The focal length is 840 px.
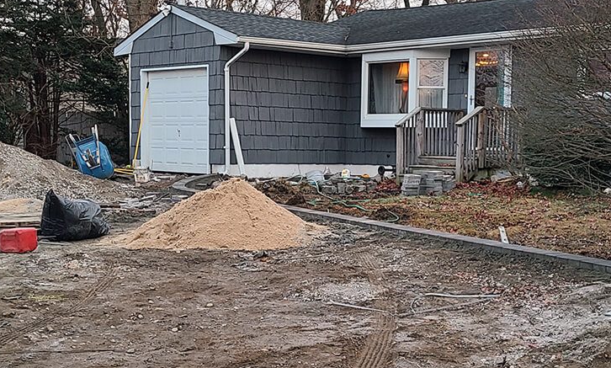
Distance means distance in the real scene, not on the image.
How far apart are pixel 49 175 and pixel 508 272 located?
10.8 m

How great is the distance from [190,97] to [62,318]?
11989mm

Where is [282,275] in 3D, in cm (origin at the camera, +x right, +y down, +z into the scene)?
(-22, 87, 798)

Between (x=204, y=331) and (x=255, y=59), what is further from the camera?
(x=255, y=59)

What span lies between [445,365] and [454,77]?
42.2 ft

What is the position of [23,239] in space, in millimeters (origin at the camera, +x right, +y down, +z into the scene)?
(-3109, 614, 9267)

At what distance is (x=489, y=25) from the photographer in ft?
53.2

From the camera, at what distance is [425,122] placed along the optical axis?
1587 centimetres

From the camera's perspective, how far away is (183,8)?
17.9 metres

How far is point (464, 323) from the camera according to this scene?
233 inches

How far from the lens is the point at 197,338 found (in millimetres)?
5612

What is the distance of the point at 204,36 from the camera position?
17229mm

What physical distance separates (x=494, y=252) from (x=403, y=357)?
3.69 m

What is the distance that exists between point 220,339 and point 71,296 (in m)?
1.96

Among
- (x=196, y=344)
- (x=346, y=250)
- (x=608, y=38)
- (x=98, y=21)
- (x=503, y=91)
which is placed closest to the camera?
(x=196, y=344)

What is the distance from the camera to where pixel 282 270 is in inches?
325

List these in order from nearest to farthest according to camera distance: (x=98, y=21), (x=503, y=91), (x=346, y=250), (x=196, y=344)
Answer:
(x=196, y=344) → (x=346, y=250) → (x=503, y=91) → (x=98, y=21)

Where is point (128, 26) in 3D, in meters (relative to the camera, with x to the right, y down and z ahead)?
(-5.37, -4.76, 25.69)

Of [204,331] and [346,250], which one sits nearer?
[204,331]

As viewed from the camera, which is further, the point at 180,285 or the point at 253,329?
the point at 180,285

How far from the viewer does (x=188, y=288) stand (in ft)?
24.2

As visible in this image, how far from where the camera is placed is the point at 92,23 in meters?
21.7

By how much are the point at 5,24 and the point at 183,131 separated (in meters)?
5.83
